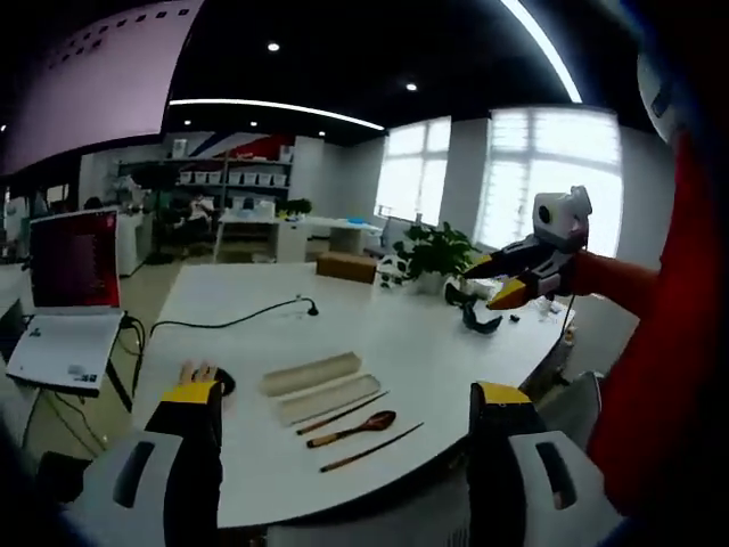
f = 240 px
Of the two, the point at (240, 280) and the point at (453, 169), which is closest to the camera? point at (240, 280)
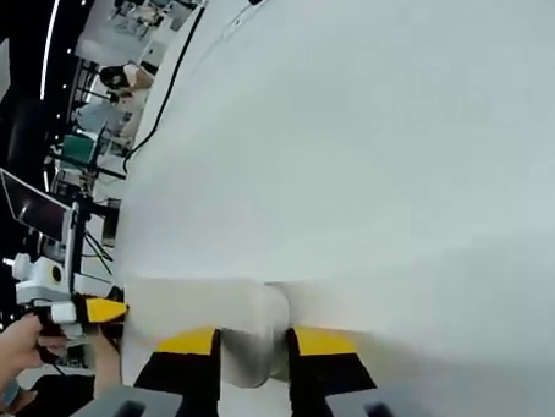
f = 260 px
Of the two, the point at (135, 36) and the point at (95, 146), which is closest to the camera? point at (95, 146)
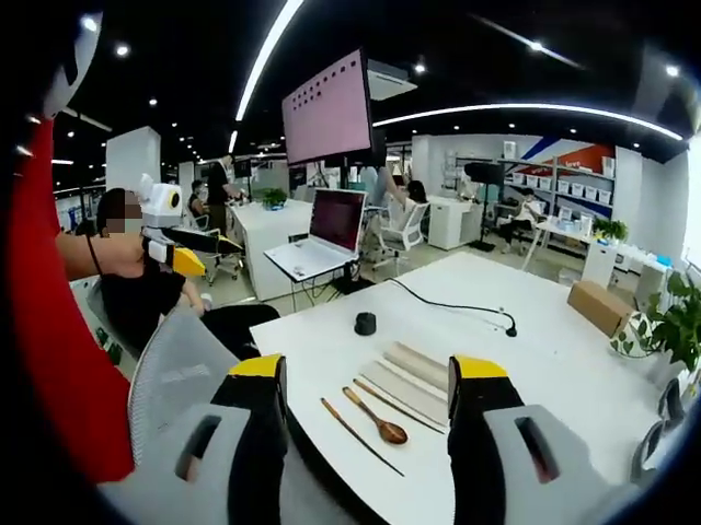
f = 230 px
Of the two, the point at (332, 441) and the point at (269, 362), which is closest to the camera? point at (269, 362)
